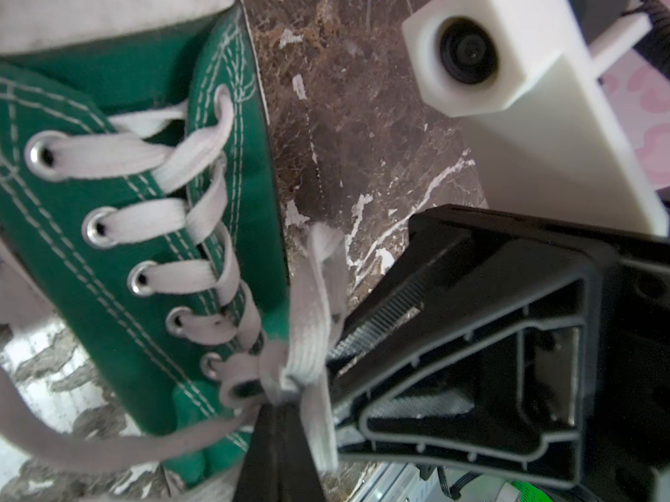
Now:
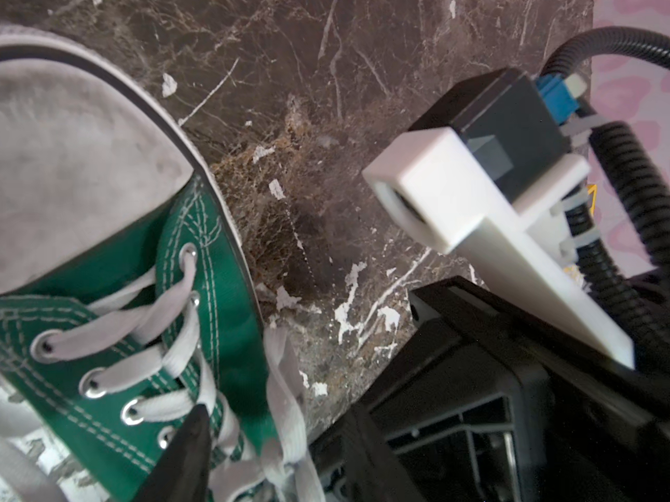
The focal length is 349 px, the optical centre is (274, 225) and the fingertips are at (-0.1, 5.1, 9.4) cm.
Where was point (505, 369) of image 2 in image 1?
[574, 251]
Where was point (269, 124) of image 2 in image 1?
[300, 6]
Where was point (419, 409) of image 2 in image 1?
[479, 303]
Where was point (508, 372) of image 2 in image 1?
[579, 253]
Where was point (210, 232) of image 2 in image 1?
[245, 86]
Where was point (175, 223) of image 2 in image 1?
[215, 49]
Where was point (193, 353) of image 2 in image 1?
[219, 220]
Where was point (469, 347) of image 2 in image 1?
[516, 242]
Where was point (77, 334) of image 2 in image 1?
[90, 145]
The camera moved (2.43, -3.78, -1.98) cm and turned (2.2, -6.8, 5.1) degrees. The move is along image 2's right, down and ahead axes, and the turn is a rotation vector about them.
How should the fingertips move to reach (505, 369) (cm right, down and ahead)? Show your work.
In image 1: (574, 251)
Lens distortion: small
With the camera's turn undone = (574, 251) rotated by (-2.2, 6.8, -5.1) degrees = (657, 236)
Shift in x = 657 − 505 = 152 px
Pixels from centre = 657 − 274 = 383 px
Depth = (focal length × move right − pixels from centre × move ahead) / shift = (349 × 2.43 − 383 × (-1.98)) / 152 = (848.07 − (-758.34)) / 152 = 1606.41 / 152 = 10.6 cm
Right of the camera ≈ 7.1 cm
Down from the camera ≈ 4.1 cm
Offset = (right, down, depth) − fingertips = (7.1, 4.1, 10.6) − (-0.1, 5.1, 9.4) = (7.2, -1.0, 1.2) cm
Would closing now pinch that exact spot? no
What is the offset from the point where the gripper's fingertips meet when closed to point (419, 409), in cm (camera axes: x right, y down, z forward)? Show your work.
In image 1: (479, 303)
Lens distortion: small
With the camera's turn undone = (479, 303) rotated by (-2.2, 6.8, -5.1) degrees = (549, 302)
Shift in x = 549 − 419 = 130 px
Pixels from centre = 549 − 274 = 275 px
Depth = (focal length × move right − pixels from centre × move ahead) / shift = (349 × 2.43 − 275 × (-1.98)) / 130 = (848.07 − (-544.5)) / 130 = 1392.57 / 130 = 10.7 cm
Right of the camera ≈ 4.5 cm
Down from the camera ≈ 5.3 cm
Offset = (right, down, depth) − fingertips = (4.5, 5.3, 10.7) − (-0.1, 5.1, 9.4) = (4.6, 0.2, 1.3) cm
Would closing now pinch that exact spot? maybe
